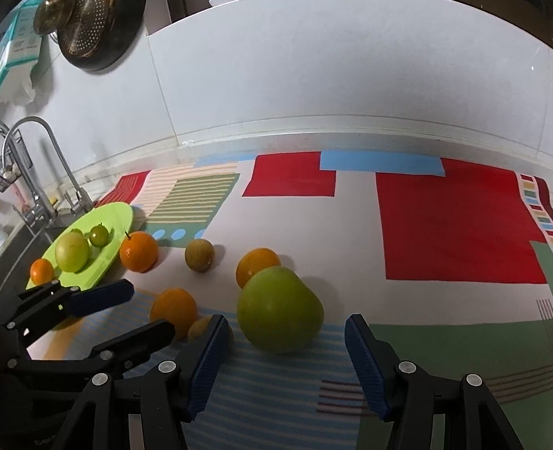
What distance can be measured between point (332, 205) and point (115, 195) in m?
0.371

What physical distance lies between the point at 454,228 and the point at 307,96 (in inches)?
9.20

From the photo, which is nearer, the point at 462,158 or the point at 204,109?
the point at 462,158

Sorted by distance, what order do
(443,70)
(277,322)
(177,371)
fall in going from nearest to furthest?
1. (177,371)
2. (277,322)
3. (443,70)

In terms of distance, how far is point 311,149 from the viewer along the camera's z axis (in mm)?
315

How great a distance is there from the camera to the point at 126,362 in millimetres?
92

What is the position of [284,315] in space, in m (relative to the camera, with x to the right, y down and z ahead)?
(0.004, 0.044, 0.114)

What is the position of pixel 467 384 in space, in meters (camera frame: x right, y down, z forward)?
(0.065, 0.052, 0.050)

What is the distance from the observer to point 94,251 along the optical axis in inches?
10.07

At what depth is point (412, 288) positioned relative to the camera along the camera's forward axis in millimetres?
153

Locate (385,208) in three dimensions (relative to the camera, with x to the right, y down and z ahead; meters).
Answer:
(0.106, -0.018, 0.224)

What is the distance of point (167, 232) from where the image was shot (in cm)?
25.7

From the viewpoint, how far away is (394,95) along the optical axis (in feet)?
0.831

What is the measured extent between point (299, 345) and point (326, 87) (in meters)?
0.290

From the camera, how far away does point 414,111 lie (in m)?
0.257

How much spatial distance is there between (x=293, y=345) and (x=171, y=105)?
375 millimetres

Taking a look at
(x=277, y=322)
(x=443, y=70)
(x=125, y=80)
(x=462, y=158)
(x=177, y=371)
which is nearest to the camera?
(x=177, y=371)

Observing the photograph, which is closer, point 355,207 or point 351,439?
point 351,439

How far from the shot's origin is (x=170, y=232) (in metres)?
0.257

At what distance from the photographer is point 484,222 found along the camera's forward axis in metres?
0.183

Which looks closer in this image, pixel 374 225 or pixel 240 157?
pixel 374 225

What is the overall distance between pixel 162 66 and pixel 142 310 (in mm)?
338

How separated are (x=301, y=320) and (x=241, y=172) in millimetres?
243
